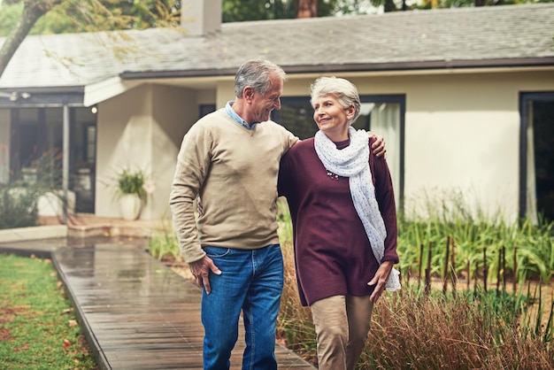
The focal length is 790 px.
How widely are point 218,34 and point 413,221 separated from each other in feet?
27.1

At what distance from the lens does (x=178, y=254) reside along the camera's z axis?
10141 millimetres

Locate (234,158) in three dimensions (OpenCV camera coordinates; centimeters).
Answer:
(-19, -12, 364)

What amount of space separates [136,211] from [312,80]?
439 centimetres

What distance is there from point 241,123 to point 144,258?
6.81m

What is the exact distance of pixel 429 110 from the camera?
1270cm

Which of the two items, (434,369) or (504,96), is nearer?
(434,369)

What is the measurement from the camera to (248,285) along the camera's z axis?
12.3ft

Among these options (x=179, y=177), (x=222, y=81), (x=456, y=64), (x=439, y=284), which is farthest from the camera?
(x=222, y=81)

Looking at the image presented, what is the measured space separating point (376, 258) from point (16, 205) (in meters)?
10.3

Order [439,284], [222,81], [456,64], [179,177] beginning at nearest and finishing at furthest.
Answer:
[179,177] < [439,284] < [456,64] < [222,81]

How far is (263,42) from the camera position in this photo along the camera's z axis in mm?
15367

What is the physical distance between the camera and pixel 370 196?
3.69m

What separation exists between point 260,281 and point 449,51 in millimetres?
9404

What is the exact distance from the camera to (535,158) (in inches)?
481

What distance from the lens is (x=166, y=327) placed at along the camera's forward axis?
6121mm

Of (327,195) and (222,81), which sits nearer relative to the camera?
(327,195)

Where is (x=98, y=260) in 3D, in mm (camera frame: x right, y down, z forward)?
(-2251, 955, 9969)

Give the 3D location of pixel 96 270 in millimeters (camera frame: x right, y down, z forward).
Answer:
(-2093, 988, 9133)

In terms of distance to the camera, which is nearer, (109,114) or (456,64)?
(456,64)

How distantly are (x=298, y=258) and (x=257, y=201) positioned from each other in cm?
36

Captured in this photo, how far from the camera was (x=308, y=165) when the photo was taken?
12.5ft

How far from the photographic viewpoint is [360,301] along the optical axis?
12.3ft
